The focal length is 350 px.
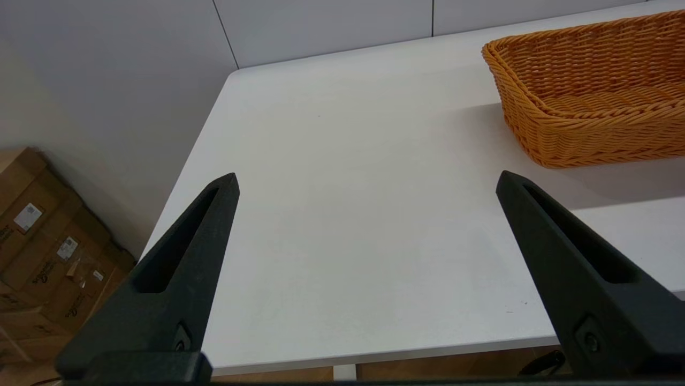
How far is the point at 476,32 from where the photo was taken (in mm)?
660

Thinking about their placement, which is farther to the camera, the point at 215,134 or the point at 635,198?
the point at 215,134

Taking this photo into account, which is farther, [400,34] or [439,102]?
[400,34]

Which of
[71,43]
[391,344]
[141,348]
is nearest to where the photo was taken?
[141,348]

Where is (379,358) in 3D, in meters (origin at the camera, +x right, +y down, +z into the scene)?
(0.025, 0.127, 0.272)

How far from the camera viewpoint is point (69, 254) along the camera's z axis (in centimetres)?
86.8

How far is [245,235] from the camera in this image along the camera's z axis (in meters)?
0.373

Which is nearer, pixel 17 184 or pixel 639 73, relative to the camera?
pixel 639 73

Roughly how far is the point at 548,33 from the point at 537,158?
165 millimetres

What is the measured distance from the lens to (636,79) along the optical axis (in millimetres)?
448

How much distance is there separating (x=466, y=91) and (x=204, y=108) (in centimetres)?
52.5

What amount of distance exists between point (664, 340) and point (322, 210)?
0.333 meters

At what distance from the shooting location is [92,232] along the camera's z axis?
95.0 cm

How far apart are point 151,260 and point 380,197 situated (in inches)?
12.48

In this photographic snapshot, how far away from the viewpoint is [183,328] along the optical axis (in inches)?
3.00

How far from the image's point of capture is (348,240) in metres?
0.351

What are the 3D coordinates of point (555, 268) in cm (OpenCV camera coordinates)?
(5.4, 1.8, 8.8)

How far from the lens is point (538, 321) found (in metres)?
0.269

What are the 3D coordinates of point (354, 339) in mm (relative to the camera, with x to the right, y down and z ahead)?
(5, 114, 279)

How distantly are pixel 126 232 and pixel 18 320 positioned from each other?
0.984 feet

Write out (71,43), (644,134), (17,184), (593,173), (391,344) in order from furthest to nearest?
1. (17,184)
2. (71,43)
3. (593,173)
4. (644,134)
5. (391,344)

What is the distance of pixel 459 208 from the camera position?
360 millimetres

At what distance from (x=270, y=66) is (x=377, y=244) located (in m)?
0.480
